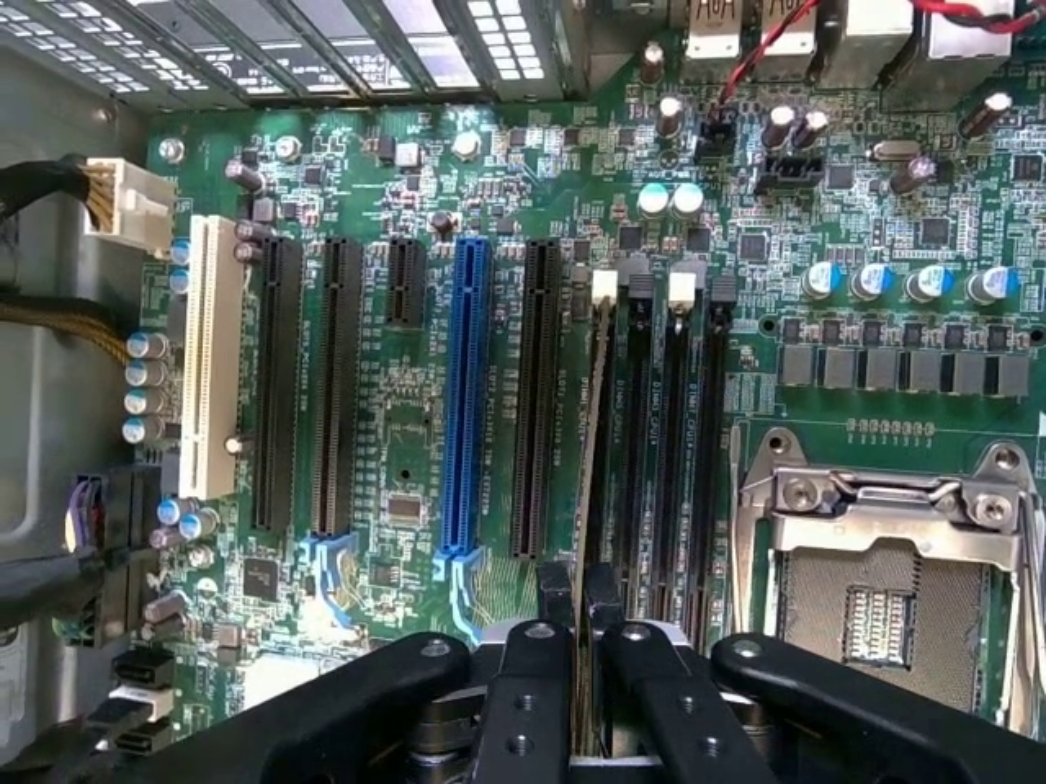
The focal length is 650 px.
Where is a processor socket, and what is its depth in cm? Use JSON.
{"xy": [883, 605], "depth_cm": 16.9}
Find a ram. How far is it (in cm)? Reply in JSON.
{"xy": [590, 425], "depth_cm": 17.6}
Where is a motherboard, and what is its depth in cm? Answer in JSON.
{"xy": [411, 443], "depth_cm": 19.6}
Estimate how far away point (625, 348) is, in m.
0.181
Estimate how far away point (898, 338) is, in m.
0.170
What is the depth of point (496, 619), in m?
0.191
